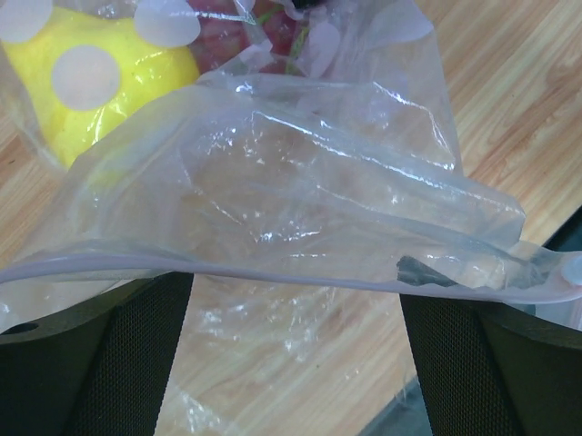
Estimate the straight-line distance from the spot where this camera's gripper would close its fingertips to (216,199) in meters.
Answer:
0.075

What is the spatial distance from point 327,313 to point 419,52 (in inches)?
6.66

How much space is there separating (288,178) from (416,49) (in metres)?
0.111

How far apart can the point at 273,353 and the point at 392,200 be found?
0.118 metres

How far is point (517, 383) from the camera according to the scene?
0.227ft

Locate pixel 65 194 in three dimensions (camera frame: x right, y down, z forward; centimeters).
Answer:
(-12.3, -1.4, 18.7)

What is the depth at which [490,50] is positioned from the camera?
218 mm

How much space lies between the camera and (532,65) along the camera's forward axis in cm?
22.1

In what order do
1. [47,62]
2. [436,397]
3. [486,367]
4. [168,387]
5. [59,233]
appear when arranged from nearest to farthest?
[486,367] < [436,397] < [47,62] < [59,233] < [168,387]

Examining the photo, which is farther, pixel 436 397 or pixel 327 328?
pixel 327 328

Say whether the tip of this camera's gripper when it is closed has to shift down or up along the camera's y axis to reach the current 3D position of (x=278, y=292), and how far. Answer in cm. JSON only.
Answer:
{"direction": "down", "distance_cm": 2.3}

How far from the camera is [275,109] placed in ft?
0.657

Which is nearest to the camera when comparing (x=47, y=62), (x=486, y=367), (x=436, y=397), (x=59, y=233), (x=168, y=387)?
(x=486, y=367)

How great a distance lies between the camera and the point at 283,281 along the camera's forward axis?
0.215m

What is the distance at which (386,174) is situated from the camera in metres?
0.211

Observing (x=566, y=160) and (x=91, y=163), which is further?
(x=566, y=160)

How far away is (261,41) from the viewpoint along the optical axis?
0.631 feet

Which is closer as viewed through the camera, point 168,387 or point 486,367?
point 486,367

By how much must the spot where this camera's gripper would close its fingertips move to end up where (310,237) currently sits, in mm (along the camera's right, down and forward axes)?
(9, -10, 61)

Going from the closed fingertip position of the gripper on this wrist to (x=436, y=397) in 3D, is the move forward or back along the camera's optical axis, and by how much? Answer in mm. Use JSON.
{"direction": "back", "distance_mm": 40}

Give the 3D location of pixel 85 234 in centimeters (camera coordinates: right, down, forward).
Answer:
(-11.2, 0.7, 18.6)

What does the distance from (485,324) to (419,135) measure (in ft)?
0.511

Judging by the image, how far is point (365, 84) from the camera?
0.208m

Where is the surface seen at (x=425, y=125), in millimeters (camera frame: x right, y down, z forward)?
(78, -58, 216)

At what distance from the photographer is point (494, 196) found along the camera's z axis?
8.79 inches

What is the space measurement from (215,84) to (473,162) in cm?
16.2
